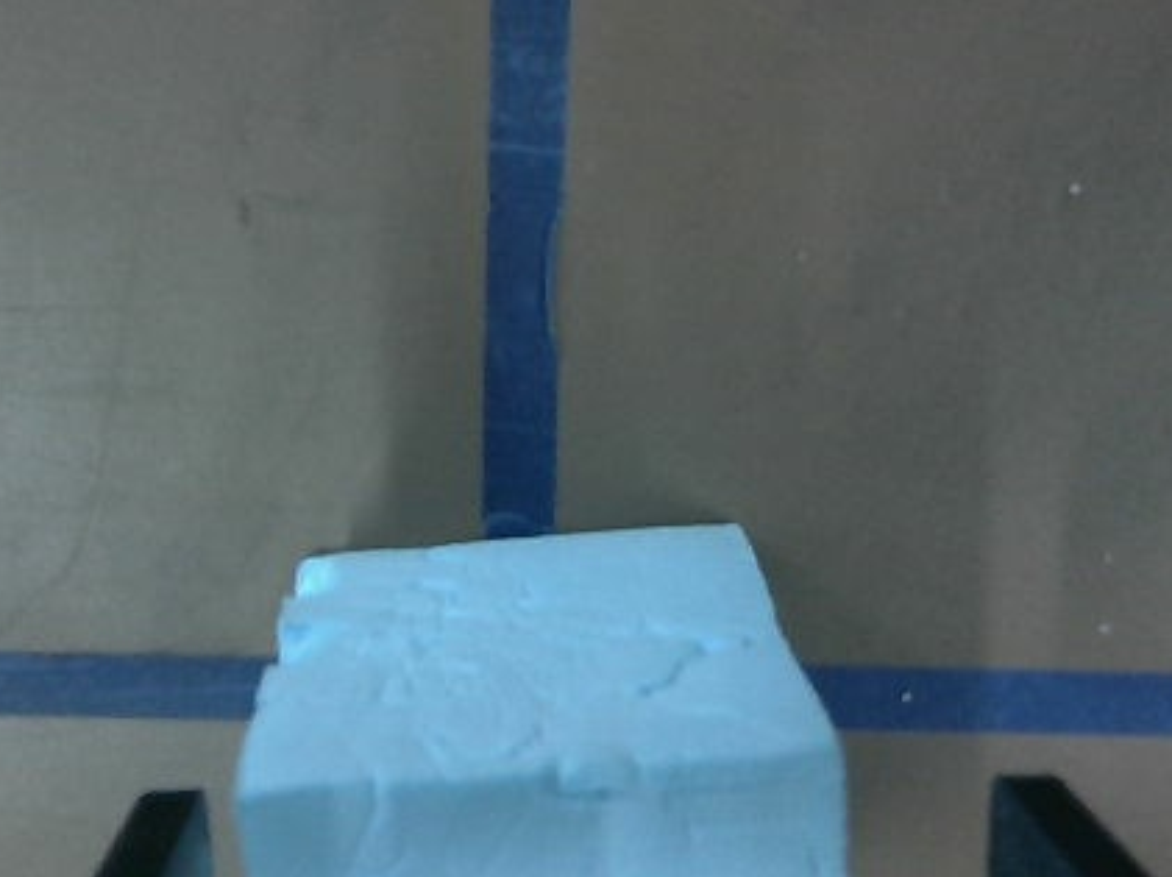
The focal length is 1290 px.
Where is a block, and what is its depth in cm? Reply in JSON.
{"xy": [541, 769], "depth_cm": 12.4}
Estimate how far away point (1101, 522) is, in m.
0.180
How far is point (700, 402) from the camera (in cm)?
17.6
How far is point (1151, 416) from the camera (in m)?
0.176
